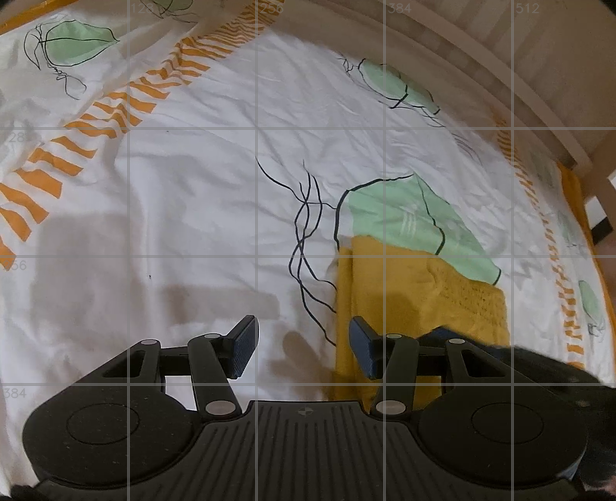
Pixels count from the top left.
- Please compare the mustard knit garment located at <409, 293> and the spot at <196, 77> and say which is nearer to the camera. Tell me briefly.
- the mustard knit garment located at <409, 293>
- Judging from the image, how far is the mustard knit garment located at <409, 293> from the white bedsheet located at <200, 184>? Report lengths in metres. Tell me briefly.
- About 0.216 metres apart.
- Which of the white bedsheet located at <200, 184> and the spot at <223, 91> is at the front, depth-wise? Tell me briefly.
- The white bedsheet located at <200, 184> sits closer.
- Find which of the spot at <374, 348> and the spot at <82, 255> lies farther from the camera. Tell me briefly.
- The spot at <82, 255>, it's more distant.
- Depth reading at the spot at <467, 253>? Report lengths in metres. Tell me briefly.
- 0.318 metres or so.
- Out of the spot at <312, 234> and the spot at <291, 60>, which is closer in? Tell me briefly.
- The spot at <312, 234> is closer.
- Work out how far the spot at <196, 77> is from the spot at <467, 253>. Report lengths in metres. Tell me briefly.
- About 0.442 metres, straight-line.
